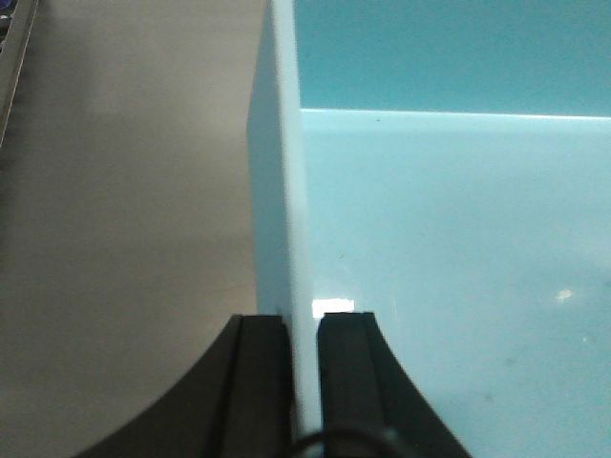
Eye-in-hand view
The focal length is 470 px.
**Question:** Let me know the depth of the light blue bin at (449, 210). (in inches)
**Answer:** Approx. 8.3 in.

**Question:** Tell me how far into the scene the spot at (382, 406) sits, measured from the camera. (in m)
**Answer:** Approx. 0.074 m.

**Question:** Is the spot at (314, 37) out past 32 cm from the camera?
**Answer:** No.

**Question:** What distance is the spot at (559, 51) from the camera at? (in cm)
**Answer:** Approx. 20.9 cm.

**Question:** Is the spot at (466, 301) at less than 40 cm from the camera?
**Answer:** Yes.

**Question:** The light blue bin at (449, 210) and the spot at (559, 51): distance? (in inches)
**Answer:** Approx. 3.4 in.

